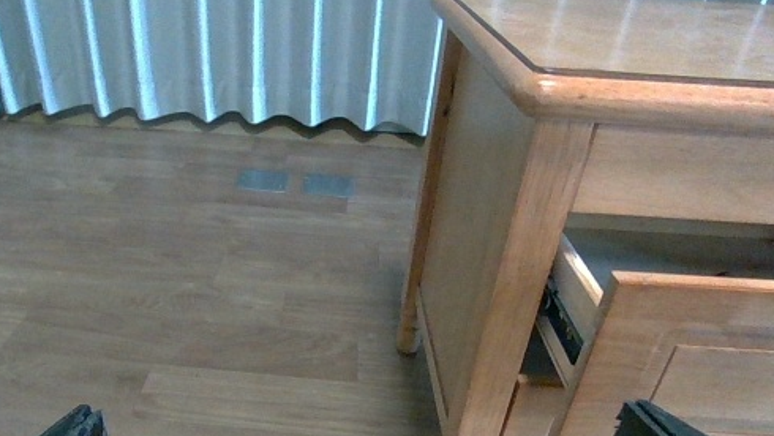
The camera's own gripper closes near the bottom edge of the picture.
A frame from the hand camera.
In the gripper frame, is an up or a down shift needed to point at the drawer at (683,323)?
down

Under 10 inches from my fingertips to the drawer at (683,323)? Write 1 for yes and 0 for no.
0

